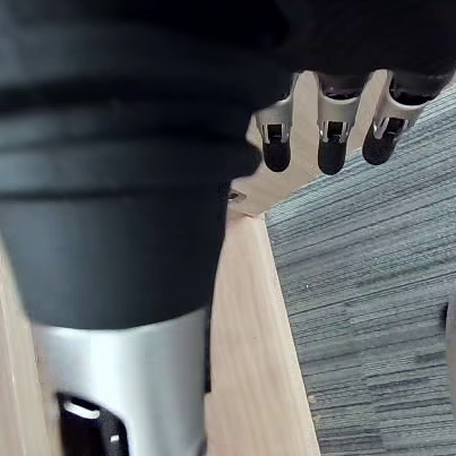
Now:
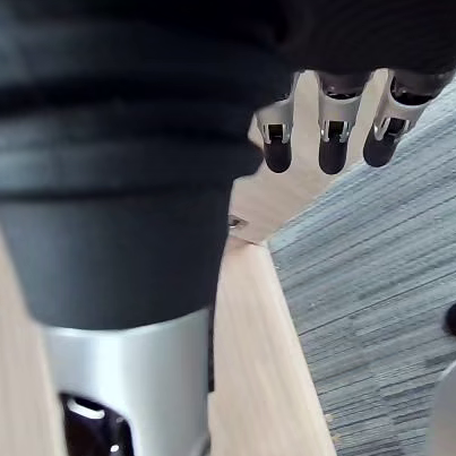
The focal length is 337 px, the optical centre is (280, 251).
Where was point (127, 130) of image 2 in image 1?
on the gripper
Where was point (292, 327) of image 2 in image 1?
[283, 307]
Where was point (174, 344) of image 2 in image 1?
on the gripper
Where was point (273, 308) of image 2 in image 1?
[265, 287]
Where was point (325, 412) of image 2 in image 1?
[308, 394]
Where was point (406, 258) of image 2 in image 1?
[412, 250]
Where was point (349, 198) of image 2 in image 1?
[357, 176]
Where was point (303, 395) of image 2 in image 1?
[289, 377]
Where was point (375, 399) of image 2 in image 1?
[360, 387]
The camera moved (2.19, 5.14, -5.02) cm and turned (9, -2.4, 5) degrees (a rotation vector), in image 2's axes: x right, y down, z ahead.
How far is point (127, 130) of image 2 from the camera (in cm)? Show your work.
Match in image 1: it moves with the camera, so can't triangulate
Depth by eye: about 4.7 cm
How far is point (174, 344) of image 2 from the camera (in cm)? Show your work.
Match in image 1: it moves with the camera, so can't triangulate
Depth by eye: about 6.0 cm
